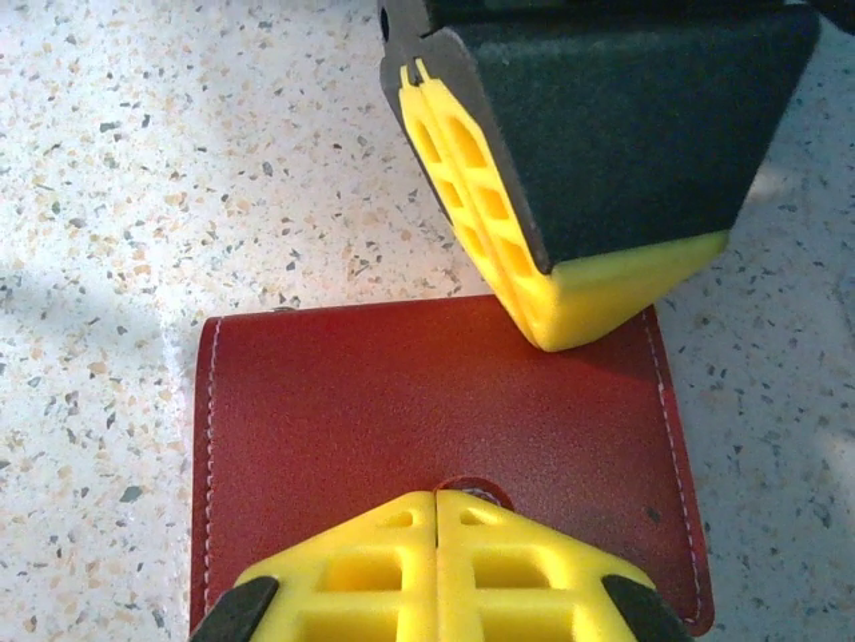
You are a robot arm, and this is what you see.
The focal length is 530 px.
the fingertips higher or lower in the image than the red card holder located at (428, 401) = Lower.
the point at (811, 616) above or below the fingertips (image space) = Below.
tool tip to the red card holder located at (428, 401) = 3.3 centimetres.
